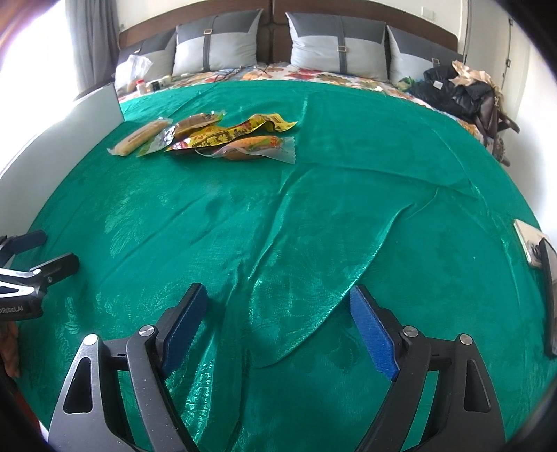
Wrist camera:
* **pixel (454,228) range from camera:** 14.5 cm.
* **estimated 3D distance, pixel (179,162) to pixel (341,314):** 20.8 cm.
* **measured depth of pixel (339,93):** 37.6 cm.
